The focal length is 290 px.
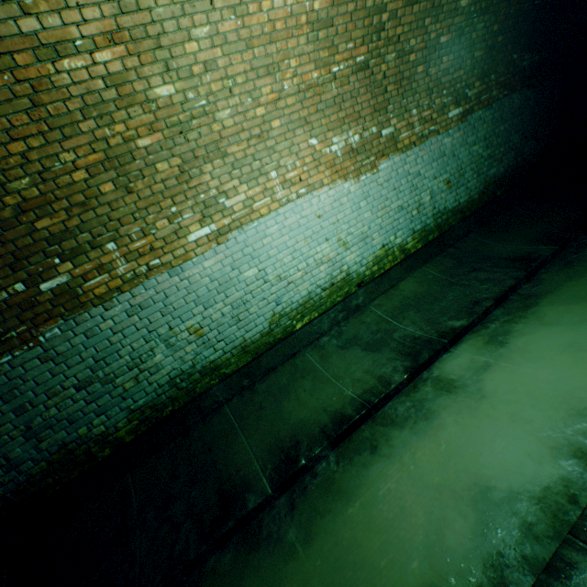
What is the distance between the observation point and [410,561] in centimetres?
187

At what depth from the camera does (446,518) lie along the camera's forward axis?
1.99 m

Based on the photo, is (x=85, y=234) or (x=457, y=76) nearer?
(x=85, y=234)

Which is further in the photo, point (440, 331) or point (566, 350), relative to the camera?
point (440, 331)

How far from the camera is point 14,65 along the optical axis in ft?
7.79

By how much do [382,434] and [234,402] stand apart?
186 centimetres

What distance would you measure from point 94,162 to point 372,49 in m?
3.97

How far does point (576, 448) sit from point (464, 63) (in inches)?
240

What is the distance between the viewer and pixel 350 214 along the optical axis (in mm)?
4555

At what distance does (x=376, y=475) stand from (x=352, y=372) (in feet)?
4.26

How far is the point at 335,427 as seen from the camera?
3.03 m

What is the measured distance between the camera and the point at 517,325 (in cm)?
336

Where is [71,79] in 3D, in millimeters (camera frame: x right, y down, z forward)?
(-1977, -1911, 2619)

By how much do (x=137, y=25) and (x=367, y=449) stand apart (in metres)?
4.42

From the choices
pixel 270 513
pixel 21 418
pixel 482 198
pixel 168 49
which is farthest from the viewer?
pixel 482 198

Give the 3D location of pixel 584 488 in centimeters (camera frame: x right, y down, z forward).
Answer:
(179, 120, 180)

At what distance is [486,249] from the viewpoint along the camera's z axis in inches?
196

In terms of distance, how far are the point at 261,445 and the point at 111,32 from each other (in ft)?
13.8

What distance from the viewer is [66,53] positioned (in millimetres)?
2500

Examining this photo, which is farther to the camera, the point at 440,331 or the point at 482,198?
the point at 482,198

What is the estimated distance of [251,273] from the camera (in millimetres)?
3988

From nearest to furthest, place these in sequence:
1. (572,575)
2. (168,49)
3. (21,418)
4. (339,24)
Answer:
(572,575), (168,49), (21,418), (339,24)

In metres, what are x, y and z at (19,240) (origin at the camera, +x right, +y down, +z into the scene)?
(-2.72, -0.52, 2.92)
